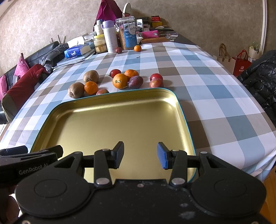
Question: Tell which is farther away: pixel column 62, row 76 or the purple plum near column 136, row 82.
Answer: pixel column 62, row 76

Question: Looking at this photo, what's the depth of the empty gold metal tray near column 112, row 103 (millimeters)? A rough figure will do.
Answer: 299

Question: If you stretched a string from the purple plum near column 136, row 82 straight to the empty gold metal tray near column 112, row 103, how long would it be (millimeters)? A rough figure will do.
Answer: 85

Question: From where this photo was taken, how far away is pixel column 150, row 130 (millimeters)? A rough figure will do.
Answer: 238

